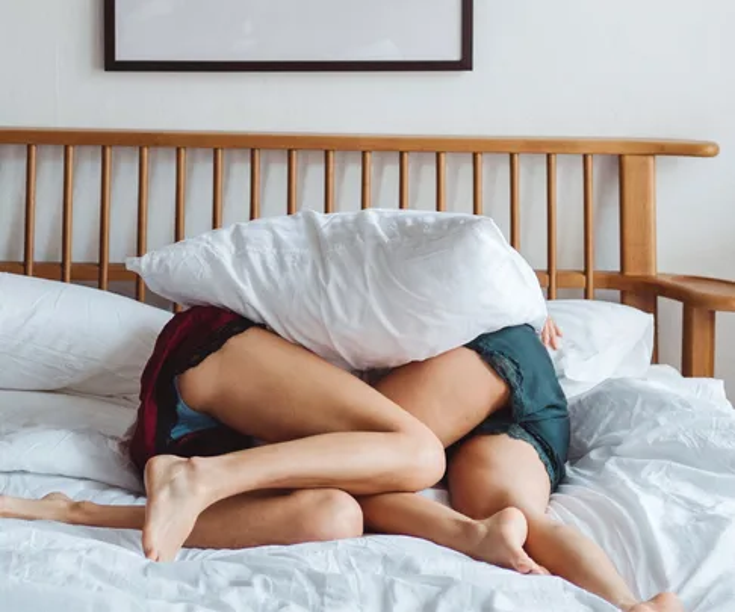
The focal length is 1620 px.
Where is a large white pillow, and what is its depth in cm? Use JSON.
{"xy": [357, 280], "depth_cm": 247.7}
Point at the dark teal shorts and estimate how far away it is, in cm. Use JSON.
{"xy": [527, 396], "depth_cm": 247.8}
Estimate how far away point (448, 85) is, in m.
3.541
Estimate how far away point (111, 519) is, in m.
2.307
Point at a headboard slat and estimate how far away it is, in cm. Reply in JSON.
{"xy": [142, 216], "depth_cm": 348.9}
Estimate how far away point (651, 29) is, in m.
3.506
